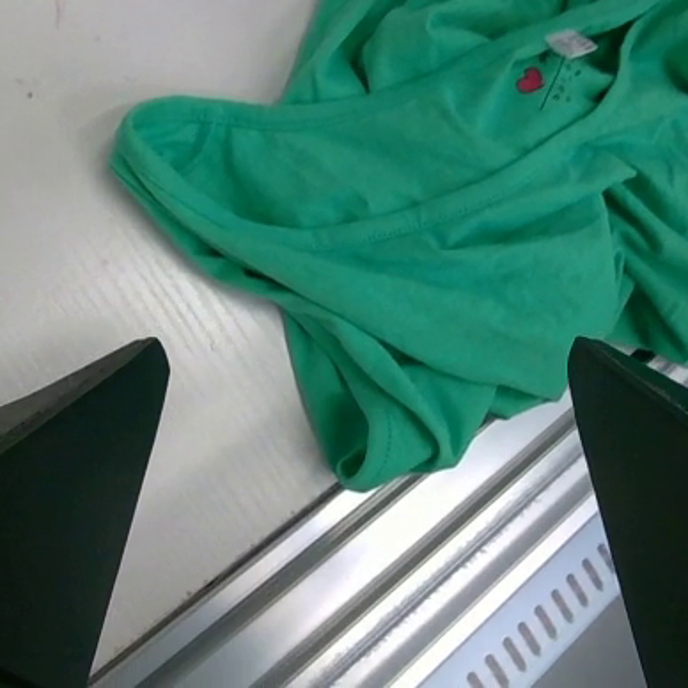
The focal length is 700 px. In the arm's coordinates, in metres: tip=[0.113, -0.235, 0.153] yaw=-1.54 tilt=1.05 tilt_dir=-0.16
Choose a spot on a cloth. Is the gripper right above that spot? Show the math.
Cloth: pixel (461, 199)
Spot straight below the gripper: (254, 360)
Offset right in the picture ≈ 0.076 m
Offset up in the picture ≈ 0.065 m
Picture right, in the arm's axes = (cos(yaw), sin(yaw)) = (cos(-1.54), sin(-1.54)) = (0.031, -1.000)
Picture up, in the arm's axes = (-sin(yaw), cos(yaw)) = (1.000, 0.031)
Move = offset right · picture right + offset up · picture up = 0.076 · (0.031, -1.000) + 0.065 · (1.000, 0.031) = (0.067, -0.074) m
New position = tip + move = (0.113, -0.235) + (0.067, -0.074) = (0.180, -0.309) m
Distance to move = √(0.067² + (-0.074)²) = 0.100 m
Lined up (within 0.02 m)? 0.100 ≥ 0.02, so no
